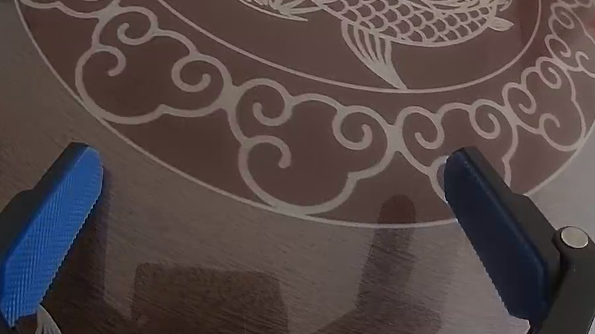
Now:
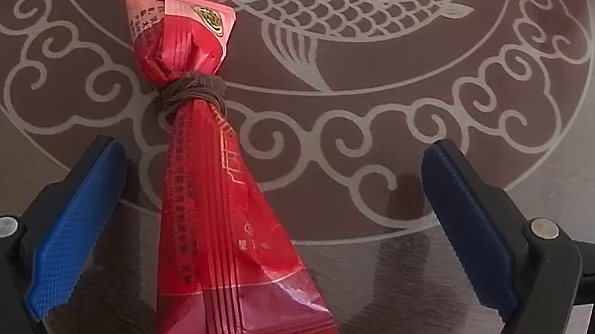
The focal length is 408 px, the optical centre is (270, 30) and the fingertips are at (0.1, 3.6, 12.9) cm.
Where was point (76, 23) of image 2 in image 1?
[153, 10]
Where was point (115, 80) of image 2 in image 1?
[203, 71]
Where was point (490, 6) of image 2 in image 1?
[526, 22]
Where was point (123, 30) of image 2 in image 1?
[205, 21]
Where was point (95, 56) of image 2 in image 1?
[179, 45]
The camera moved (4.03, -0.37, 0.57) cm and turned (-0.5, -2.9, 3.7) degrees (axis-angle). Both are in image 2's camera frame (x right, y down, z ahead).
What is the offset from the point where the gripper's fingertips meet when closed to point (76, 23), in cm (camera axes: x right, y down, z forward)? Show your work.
Match in image 1: (153, 10)
Lens distortion: too large to triangulate
Depth by eye ~ 15.2 cm
Right of the camera ~ -7.9 cm
Down from the camera ~ -0.3 cm
From the fingertips = (right, down, depth) - fingertips = (-7.9, -0.3, 15.2) - (0.1, 3.6, 12.9) = (-8.0, -3.9, 2.3) cm
If I closed now, would that point be between the fingertips? no
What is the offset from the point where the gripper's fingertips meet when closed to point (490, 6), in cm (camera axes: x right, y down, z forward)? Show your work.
Match in image 1: (526, 22)
Lens distortion: too large to triangulate
Depth by eye ~ 17.3 cm
Right of the camera ~ 10.4 cm
Down from the camera ~ -1.2 cm
From the fingertips = (right, down, depth) - fingertips = (10.4, -1.2, 17.3) - (0.1, 3.6, 12.9) = (10.3, -4.8, 4.4) cm
If I closed now, would that point be between the fingertips? no
